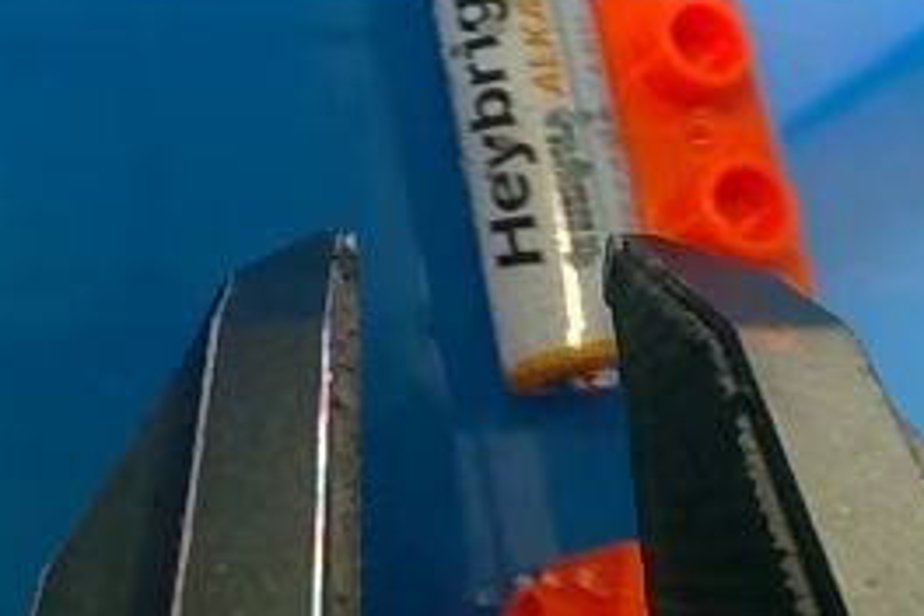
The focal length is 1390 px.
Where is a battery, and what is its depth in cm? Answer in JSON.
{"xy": [530, 96], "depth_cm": 12.7}
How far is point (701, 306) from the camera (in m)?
0.080
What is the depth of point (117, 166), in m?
0.124
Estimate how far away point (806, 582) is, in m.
0.063
